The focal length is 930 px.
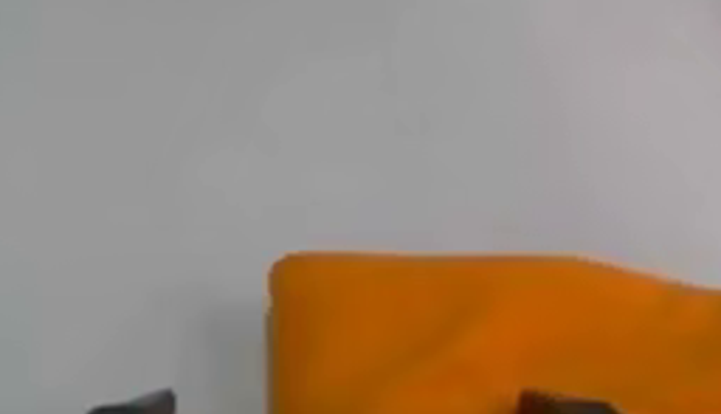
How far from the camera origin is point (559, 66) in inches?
18.52

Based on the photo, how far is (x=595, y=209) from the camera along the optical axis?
372mm

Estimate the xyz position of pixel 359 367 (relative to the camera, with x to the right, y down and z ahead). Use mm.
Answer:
(-1, 43, 249)

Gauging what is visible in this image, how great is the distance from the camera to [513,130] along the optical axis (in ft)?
1.329

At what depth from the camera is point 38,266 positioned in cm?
26.8

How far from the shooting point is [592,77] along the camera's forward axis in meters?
0.468

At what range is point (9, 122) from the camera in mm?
317

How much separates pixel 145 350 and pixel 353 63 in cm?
20.2

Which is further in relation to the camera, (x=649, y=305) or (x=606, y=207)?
(x=606, y=207)

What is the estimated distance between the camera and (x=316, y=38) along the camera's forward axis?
42.5 cm

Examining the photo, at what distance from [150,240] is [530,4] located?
31.3 cm

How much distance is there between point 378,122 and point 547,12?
0.184 metres

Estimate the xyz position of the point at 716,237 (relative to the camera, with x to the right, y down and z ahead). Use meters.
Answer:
(0.142, 0.012, 0.378)

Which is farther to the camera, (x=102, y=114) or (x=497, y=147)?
(x=497, y=147)

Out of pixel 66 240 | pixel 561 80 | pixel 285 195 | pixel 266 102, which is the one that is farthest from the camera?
pixel 561 80

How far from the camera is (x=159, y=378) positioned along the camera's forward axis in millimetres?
248

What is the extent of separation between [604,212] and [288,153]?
128 mm

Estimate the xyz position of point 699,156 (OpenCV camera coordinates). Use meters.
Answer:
(0.155, -0.023, 0.431)

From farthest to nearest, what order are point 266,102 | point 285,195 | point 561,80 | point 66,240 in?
point 561,80
point 266,102
point 285,195
point 66,240

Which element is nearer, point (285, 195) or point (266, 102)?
point (285, 195)

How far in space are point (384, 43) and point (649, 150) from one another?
13.1 cm

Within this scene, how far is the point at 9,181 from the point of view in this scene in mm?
293

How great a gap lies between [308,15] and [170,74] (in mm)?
97
